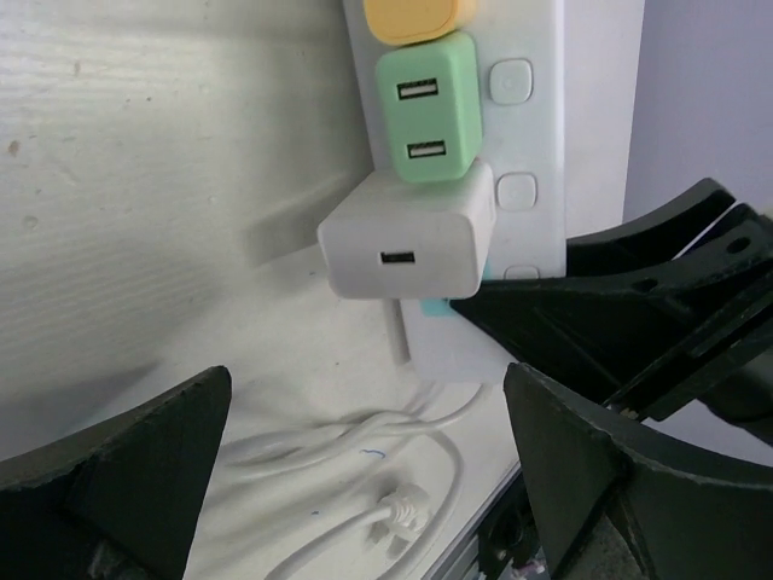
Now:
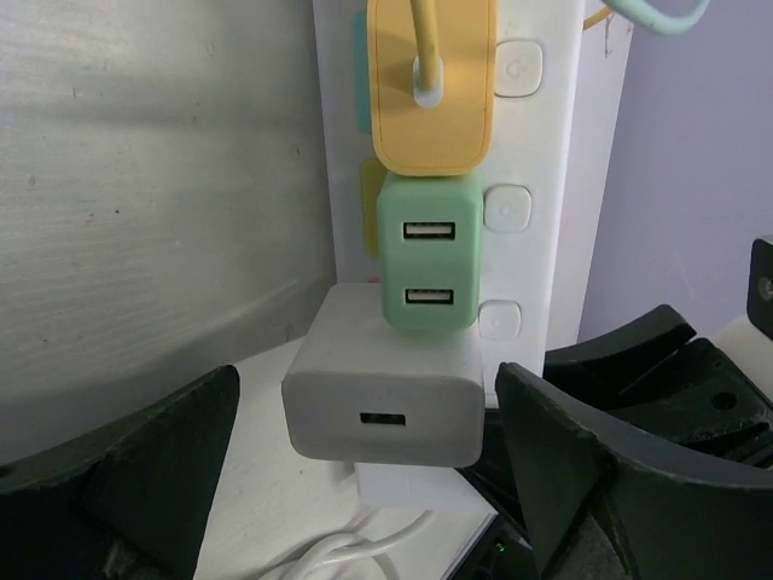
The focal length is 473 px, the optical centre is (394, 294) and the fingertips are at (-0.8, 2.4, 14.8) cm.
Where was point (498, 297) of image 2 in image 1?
[513, 170]
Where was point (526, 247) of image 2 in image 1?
[532, 117]
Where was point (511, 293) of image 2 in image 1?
[524, 163]
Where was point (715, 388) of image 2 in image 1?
[733, 237]
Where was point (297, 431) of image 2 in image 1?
[335, 276]
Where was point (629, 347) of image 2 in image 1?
[665, 220]
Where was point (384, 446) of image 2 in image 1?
[401, 282]
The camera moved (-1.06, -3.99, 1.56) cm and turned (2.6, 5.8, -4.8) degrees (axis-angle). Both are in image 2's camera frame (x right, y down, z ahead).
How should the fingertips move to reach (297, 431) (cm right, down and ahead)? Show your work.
In image 1: (335, 276)
Lens distortion: small
Corrected for the turn = (335, 276) rotated by (-2.6, -5.8, 4.8) degrees = (287, 290)
Disparity in y = 290 - 431 = -141 px
Pixels from centre = 290 - 294 = -4 px
Depth = (focal length * move down - pixels from centre * move ahead) / disparity = (473 * (-3.99) - (-4) * 1.56) / (-141) = (-1887.27 - (-6.24)) / (-141) = -1881.03 / (-141) = 13.3 cm
Right of the camera = (x - centre x) * depth / focal length = (297 - 394) * 13.3 / 473 = -2.7 cm
Down from the camera = (y - centre y) * depth / focal length = (431 - 294) * 13.3 / 473 = 3.9 cm
Offset = (right, down, depth) - fingertips = (-2.7, 3.9, 13.3) - (-0.8, 2.4, 14.8) = (-1.9, 1.5, -1.5) cm
Would closing now pinch that exact spot? yes
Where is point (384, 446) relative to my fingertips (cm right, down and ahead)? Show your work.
In image 1: (401, 282)
Lens distortion: small
Corrected for the turn = (401, 282) rotated by (-2.6, -5.8, 4.8) degrees = (353, 302)
Disparity in y = 302 - 446 = -144 px
Pixels from centre = 302 - 294 = 8 px
Depth = (focal length * move down - pixels from centre * move ahead) / disparity = (473 * (-3.99) - 8 * 1.56) / (-144) = (-1887.27 - 12.48) / (-144) = -1899.75 / (-144) = 13.2 cm
Right of the camera = (x - centre x) * depth / focal length = (384 - 394) * 13.2 / 473 = -0.3 cm
Down from the camera = (y - centre y) * depth / focal length = (446 - 294) * 13.2 / 473 = 4.2 cm
Offset = (right, down, depth) - fingertips = (-0.3, 4.2, 13.2) - (-0.8, 2.4, 14.8) = (0.5, 1.8, -1.6) cm
Would closing now pinch that exact spot? yes
